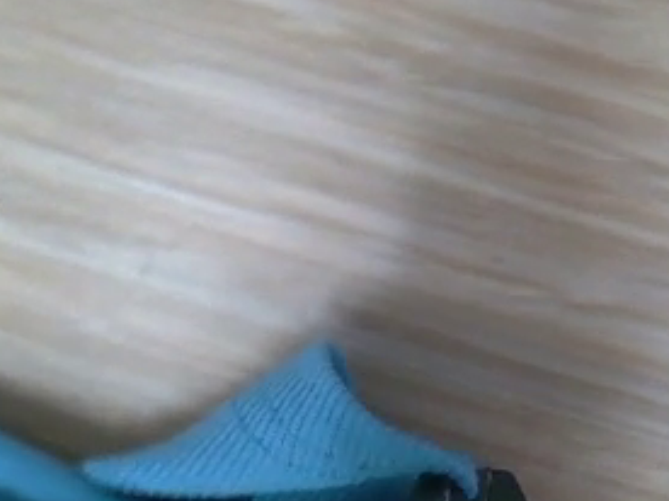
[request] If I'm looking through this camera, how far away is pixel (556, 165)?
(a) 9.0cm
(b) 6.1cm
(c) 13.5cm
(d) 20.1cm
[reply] c
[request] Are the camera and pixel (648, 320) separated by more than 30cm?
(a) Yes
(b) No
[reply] b
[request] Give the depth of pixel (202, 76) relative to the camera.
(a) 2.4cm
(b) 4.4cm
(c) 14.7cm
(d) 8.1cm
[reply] c
